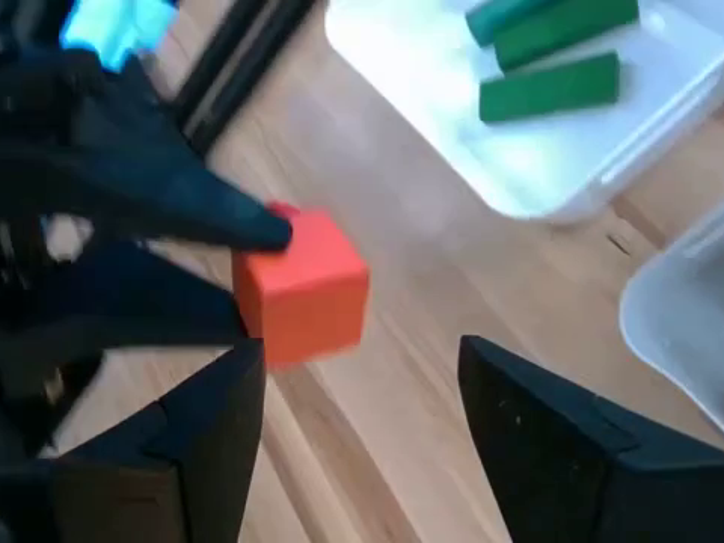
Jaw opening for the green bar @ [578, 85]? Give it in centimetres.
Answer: The green bar @ [578, 85]: about 2.5 cm.
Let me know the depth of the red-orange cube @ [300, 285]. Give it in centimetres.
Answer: 13.2 cm or so.
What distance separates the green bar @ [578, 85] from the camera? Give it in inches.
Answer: 10.7 in from the camera.
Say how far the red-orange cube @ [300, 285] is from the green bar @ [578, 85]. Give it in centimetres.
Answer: Somewhere around 23.3 cm.
